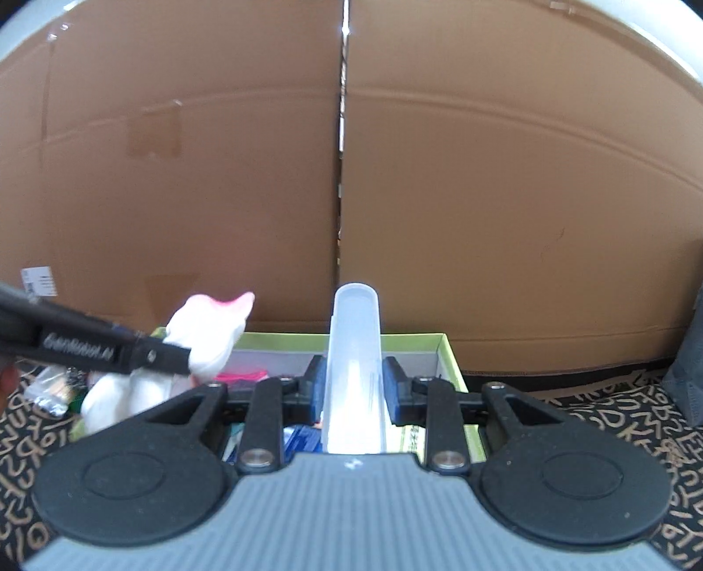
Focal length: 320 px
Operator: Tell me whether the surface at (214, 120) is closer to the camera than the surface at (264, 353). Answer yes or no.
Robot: Yes
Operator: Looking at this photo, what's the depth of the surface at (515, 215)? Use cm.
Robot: 26.2
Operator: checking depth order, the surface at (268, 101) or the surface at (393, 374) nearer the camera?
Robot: surface at (393, 374)
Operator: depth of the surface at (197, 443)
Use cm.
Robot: 5.5
